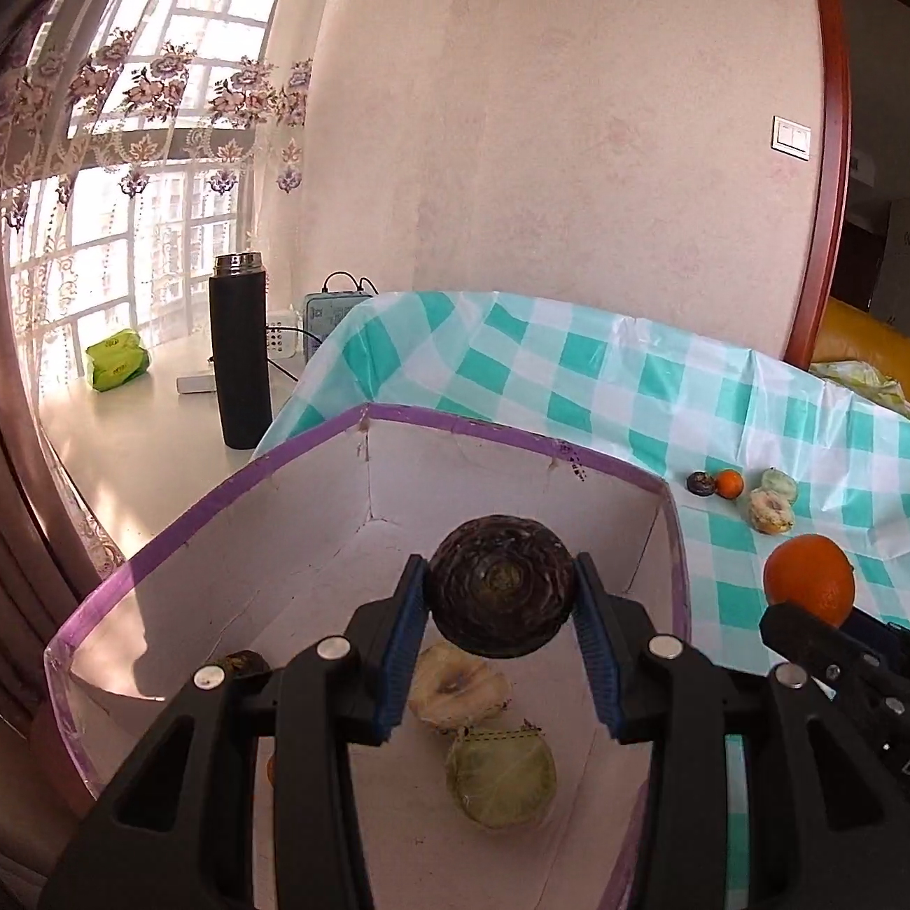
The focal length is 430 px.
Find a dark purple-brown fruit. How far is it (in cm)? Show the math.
Position in the image: (502, 585)
Edge pixels: (487, 658), (514, 516)
Size in pixels = √((514 − 487)² + (658 − 516)²) = 145 px
Real size ≈ 3.9 cm
Depth = focal length × real size / size in pixels = 430 × 3.9 / 145 = 11.6 cm
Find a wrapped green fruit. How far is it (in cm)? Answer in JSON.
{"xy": [502, 778], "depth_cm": 17.0}
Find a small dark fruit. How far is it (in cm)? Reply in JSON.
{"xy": [246, 662], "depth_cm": 21.5}
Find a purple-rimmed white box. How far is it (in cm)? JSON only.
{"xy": [175, 533], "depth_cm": 18.5}
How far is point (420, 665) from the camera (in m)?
0.235
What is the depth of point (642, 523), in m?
0.297
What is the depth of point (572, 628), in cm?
30.3
